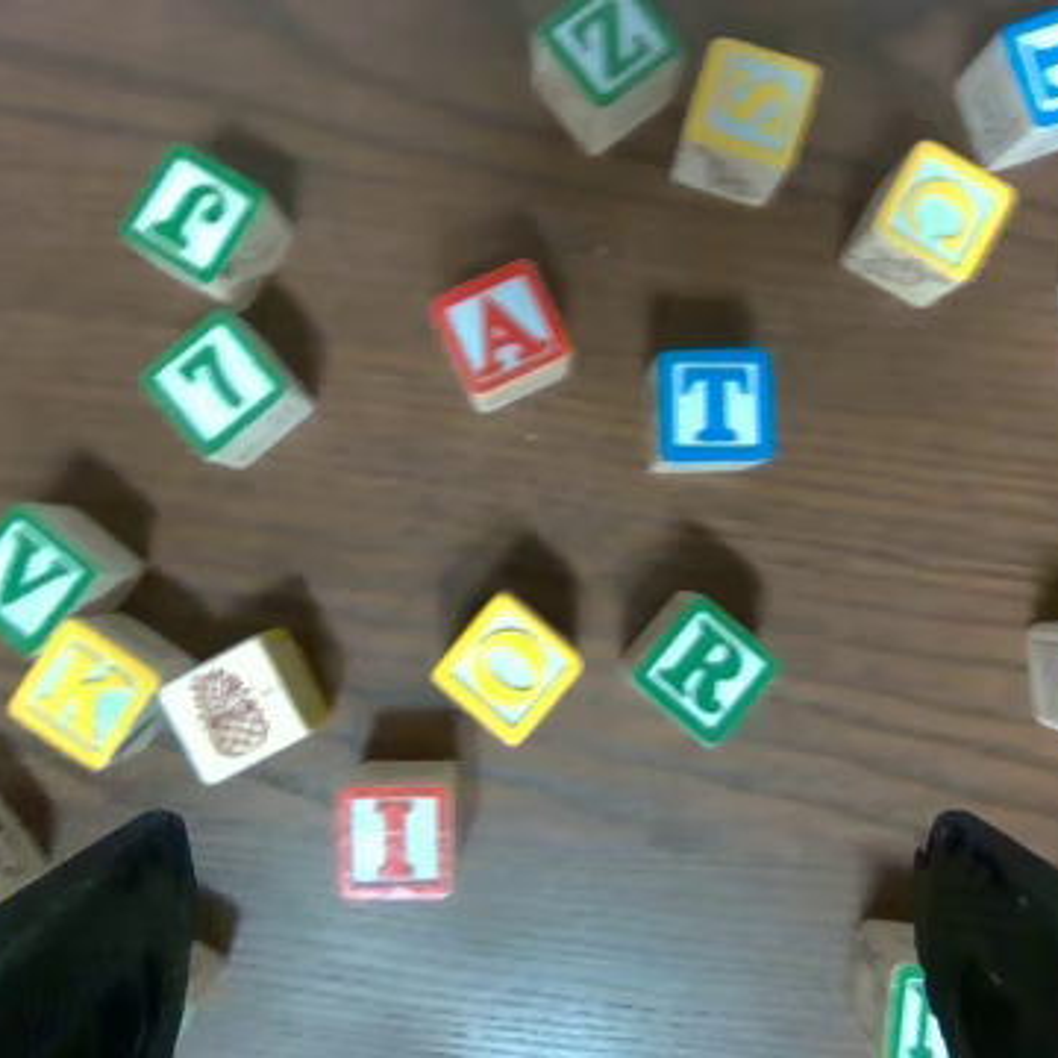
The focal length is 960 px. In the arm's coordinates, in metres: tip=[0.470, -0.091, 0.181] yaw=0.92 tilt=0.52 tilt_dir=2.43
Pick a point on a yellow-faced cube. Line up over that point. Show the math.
Yellow-faced cube: at (509, 671)
Spot straight below the gripper: (519, 694)
Offset right in the image ≈ -0.003 m
Offset up in the image ≈ 0.006 m
Image right, in the arm's axes = (cos(yaw), sin(yaw)) = (cos(0.92), sin(0.92)) = (0.606, 0.796)
Image up, in the arm's axes = (-sin(yaw), cos(yaw)) = (-0.796, 0.606)
Move = offset right × image right + offset up × image up = -0.003 × (0.606, 0.796) + 0.006 × (-0.796, 0.606) = (-0.007, 0.001) m
Target = tip + move = (0.470, -0.091) + (-0.007, 0.001) = (0.463, -0.090) m
Distance to move = √((-0.007)² + 0.001²) = 0.007 m
Lined up before the move (within 0.02 m)? 0.007 < 0.02, so yes
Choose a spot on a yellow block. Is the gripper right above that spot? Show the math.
Yellow block: at (756, 89)
Spot straight below the gripper: (519, 694)
Offset right in the image ≈ 0.062 m
Offset up in the image ≈ 0.161 m
Image right, in the arm's axes = (cos(yaw), sin(yaw)) = (cos(0.92), sin(0.92)) = (0.606, 0.796)
Image up, in the arm's axes = (-sin(yaw), cos(yaw)) = (-0.796, 0.606)
Move = offset right × image right + offset up × image up = 0.062 × (0.606, 0.796) + 0.161 × (-0.796, 0.606) = (-0.091, 0.147) m
Target = tip + move = (0.470, -0.091) + (-0.091, 0.147) = (0.379, 0.056) m
Distance to move = √((-0.091)² + 0.147²) = 0.173 m
Lined up (within 0.02 m)? 0.173 ≥ 0.02, so no
